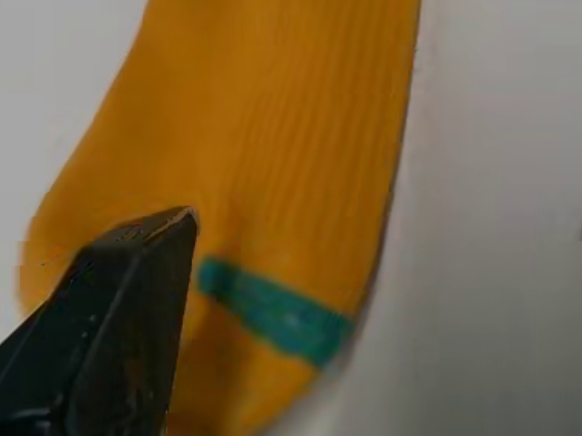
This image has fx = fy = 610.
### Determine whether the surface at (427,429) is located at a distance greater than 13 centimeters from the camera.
no

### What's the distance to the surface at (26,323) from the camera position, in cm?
6.8

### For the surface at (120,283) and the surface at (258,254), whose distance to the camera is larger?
surface at (258,254)

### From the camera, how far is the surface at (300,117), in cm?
11.3

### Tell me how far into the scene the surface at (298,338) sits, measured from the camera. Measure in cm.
10.1

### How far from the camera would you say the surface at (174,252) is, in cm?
8.8

